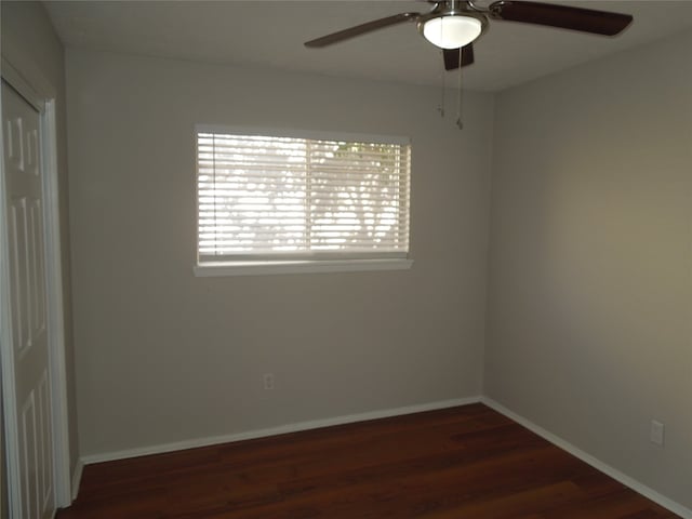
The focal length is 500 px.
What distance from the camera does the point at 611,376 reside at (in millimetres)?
2926

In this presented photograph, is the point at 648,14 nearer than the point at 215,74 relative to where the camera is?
Yes

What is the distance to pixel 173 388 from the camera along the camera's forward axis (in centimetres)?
316

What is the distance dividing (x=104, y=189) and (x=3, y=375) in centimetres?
150

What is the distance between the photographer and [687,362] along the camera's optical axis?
2.51 metres

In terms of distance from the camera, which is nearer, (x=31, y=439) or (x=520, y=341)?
(x=31, y=439)

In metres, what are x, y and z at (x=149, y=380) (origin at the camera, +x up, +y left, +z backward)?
(-0.75, 1.22, -3.10)

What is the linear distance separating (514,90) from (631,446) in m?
2.44

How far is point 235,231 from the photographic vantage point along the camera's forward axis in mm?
3205

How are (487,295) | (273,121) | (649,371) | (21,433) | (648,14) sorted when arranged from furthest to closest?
(487,295), (273,121), (649,371), (648,14), (21,433)

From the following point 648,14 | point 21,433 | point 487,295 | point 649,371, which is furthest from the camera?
point 487,295

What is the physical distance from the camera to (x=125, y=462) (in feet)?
9.91

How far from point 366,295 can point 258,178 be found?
110 centimetres

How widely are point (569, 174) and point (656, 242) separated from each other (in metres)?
0.73

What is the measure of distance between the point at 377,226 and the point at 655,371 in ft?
6.19

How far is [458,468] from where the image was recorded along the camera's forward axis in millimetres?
3002

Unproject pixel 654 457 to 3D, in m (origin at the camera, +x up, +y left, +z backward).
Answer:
(-1.07, -1.66, -2.70)

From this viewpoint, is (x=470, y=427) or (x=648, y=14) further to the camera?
(x=470, y=427)

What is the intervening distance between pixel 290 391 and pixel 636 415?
2109 mm

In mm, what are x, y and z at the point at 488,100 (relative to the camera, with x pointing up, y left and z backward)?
(1214, -1083, -3812)

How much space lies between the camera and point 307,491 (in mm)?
2740

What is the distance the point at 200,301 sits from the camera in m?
3.16

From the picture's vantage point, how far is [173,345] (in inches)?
123
